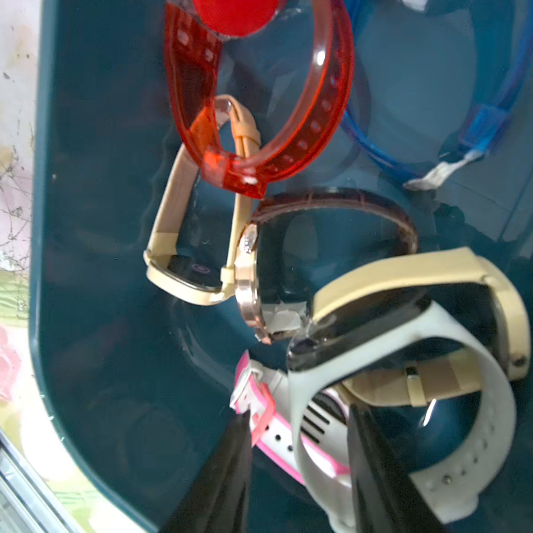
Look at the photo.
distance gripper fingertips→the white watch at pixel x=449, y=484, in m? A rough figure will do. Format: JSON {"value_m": 0.05}
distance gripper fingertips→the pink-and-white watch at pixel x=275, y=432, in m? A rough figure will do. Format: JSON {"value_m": 0.02}
